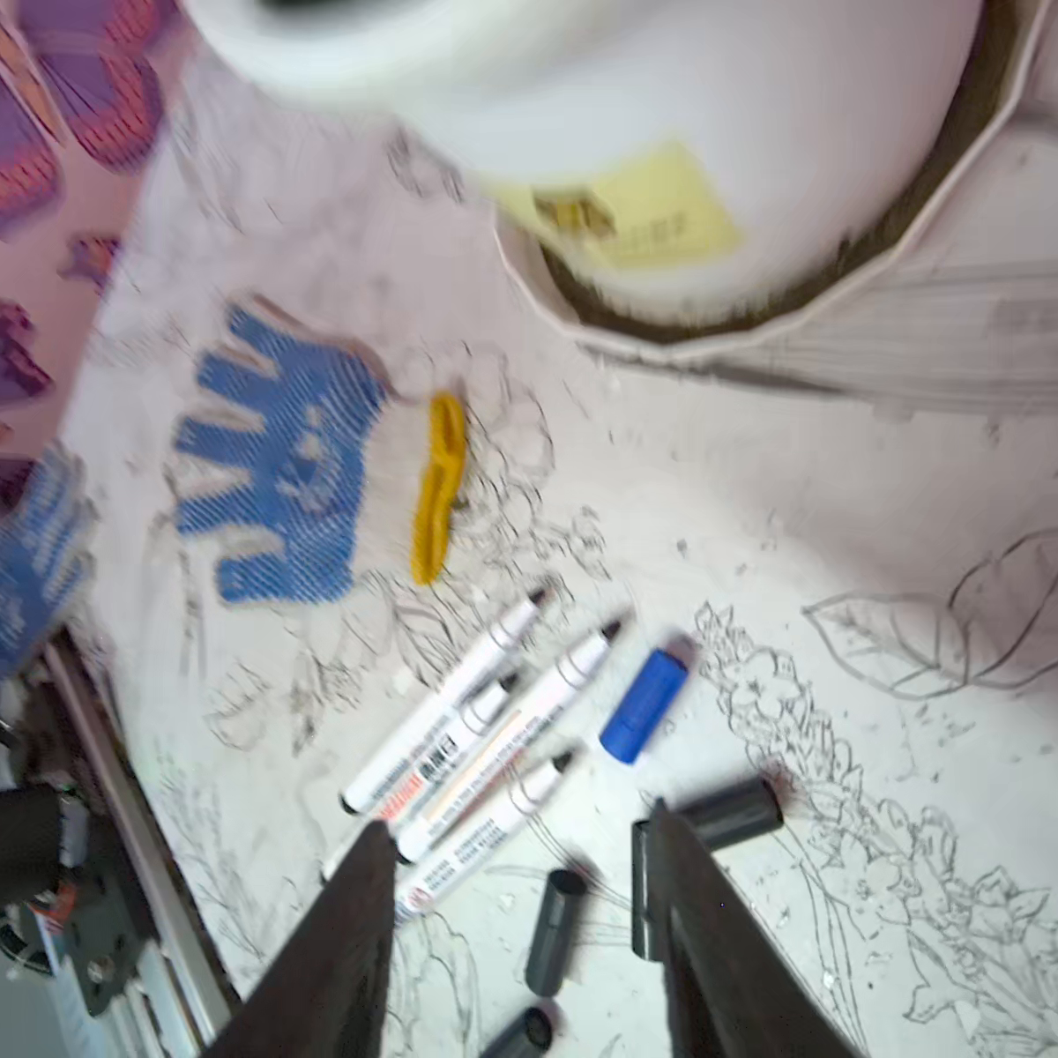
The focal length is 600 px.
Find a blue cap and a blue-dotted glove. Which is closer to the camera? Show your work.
Blue cap: pixel (656, 685), depth: about 18.7 cm
Blue-dotted glove: pixel (33, 575), depth: about 45.2 cm
Depths: 18.7 < 45.2
Answer: blue cap
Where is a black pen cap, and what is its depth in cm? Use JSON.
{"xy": [562, 897], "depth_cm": 19.4}
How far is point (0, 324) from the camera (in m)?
0.479
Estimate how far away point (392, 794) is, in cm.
23.6
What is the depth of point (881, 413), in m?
0.170
